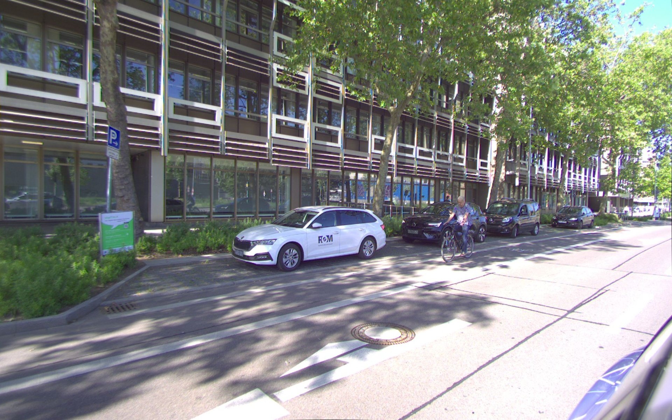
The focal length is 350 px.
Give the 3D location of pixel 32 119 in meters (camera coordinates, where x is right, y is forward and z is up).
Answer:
(-10.57, 12.30, 2.96)

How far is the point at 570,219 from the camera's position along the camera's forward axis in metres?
23.5

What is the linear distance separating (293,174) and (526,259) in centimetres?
1310

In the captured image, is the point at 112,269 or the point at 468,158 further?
the point at 468,158

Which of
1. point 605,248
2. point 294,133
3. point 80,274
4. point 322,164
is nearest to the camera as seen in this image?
point 80,274

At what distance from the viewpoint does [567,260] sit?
9.57 m

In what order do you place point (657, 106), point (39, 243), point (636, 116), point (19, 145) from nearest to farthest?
1. point (39, 243)
2. point (19, 145)
3. point (657, 106)
4. point (636, 116)

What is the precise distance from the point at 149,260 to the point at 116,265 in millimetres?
1435

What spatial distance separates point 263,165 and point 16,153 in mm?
11216

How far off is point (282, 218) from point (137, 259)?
12.1 ft

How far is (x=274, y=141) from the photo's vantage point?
17.7 meters

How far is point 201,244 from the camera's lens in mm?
9478

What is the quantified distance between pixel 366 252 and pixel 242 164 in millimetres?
10818

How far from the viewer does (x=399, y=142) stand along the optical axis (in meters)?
24.2

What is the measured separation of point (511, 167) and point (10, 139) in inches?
1399

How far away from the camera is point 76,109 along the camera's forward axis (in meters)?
12.3

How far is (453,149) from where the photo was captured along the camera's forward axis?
94.6 ft

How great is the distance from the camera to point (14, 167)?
17048mm

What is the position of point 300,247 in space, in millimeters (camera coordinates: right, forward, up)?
(-758, 8415, -981)

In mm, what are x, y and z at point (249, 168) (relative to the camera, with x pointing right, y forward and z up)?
(-4746, 20144, 2087)

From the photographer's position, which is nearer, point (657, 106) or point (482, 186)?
point (657, 106)

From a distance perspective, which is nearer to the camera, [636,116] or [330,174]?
[330,174]

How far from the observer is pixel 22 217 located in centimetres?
1459
